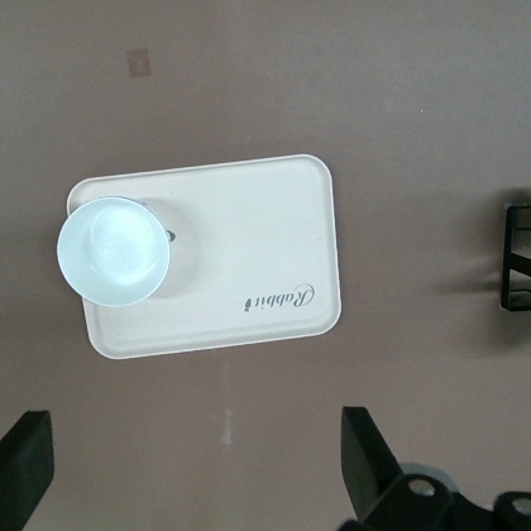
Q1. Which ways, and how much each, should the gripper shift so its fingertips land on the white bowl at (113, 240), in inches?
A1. 4.9 inches left, 0.7 inches up and 15.6 inches forward in the gripper frame.

